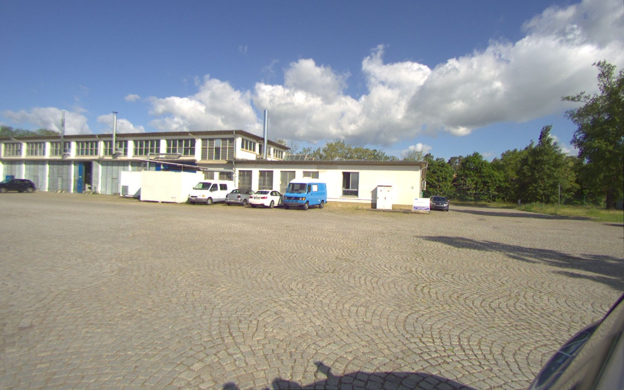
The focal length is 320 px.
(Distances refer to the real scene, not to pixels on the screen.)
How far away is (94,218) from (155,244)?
747cm

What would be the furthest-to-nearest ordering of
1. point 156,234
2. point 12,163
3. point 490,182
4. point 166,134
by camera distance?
point 490,182 → point 12,163 → point 166,134 → point 156,234

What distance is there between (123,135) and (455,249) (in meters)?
41.0

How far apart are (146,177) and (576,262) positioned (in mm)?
29656

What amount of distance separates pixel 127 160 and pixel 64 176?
454 inches

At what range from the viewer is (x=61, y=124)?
138 feet

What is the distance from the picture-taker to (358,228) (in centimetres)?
1336

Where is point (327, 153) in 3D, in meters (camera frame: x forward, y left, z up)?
(77.31, -4.73, 8.70)

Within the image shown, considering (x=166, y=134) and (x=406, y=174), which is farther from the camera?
(x=166, y=134)

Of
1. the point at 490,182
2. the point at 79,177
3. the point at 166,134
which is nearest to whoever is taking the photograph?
the point at 166,134

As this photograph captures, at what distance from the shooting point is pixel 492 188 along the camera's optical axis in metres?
68.4

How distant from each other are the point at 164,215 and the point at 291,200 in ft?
34.1

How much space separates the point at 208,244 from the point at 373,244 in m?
4.72

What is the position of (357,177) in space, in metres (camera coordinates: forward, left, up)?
(29.66, -4.60, 1.22)

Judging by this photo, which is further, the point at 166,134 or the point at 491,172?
the point at 491,172

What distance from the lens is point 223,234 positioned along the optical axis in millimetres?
10052

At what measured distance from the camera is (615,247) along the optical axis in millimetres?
11393

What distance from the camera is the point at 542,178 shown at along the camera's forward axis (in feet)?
173

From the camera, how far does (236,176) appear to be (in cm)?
3377

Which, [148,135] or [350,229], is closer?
[350,229]

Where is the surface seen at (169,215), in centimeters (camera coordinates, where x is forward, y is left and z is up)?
(1585, 679, -114)

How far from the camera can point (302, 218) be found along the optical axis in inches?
653

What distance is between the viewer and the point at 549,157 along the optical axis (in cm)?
5191
